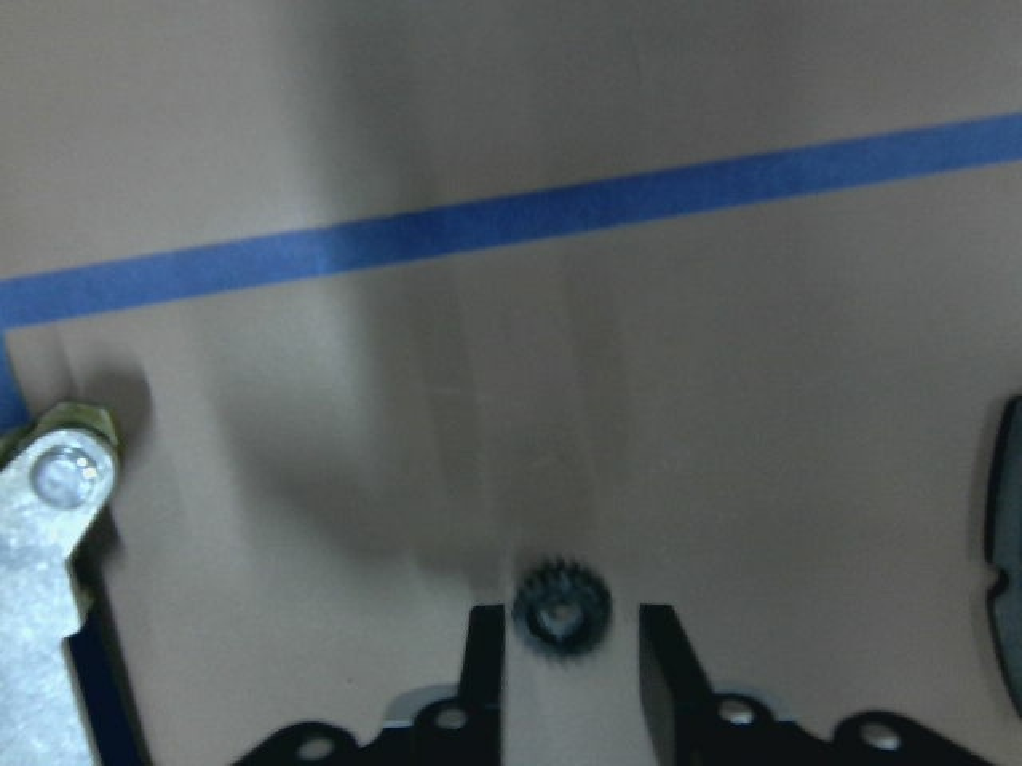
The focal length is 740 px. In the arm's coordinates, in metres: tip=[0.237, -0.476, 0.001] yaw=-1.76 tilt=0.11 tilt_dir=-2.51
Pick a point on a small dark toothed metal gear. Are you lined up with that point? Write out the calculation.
Small dark toothed metal gear: pixel (562, 602)
Going straight down, the gripper lands at: (566, 627)
Offset right in the image ≈ -0.001 m
Offset up in the image ≈ 0.006 m
Image right, in the arm's axes = (cos(yaw), sin(yaw)) = (cos(-1.76), sin(-1.76)) = (-0.188, -0.982)
Image up, in the arm's axes = (-sin(yaw), cos(yaw)) = (0.982, -0.188)
Move = offset right × image right + offset up × image up = -0.001 × (-0.188, -0.982) + 0.006 × (0.982, -0.188) = (0.006, 0.000) m
Goal = tip + move = (0.237, -0.476) + (0.006, 0.000) = (0.243, -0.476) m
Length of the move = √(0.006² + 0.000²) = 0.006 m
Lined up (within 0.02 m)? 0.006 < 0.02, so yes
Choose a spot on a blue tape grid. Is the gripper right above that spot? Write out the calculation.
Blue tape grid: pixel (208, 270)
Going straight down, the gripper lands at: (566, 627)
Offset right in the image ≈ -0.070 m
Offset up in the image ≈ 0.083 m
Image right, in the arm's axes = (cos(yaw), sin(yaw)) = (cos(-1.76), sin(-1.76)) = (-0.188, -0.982)
Image up, in the arm's axes = (-sin(yaw), cos(yaw)) = (0.982, -0.188)
Move = offset right × image right + offset up × image up = -0.070 × (-0.188, -0.982) + 0.083 × (0.982, -0.188) = (0.095, 0.053) m
Goal = tip + move = (0.237, -0.476) + (0.095, 0.053) = (0.332, -0.423) m
Length of the move = √(0.095² + 0.053²) = 0.109 m
Lined up (within 0.02 m)? 0.109 ≥ 0.02, so no
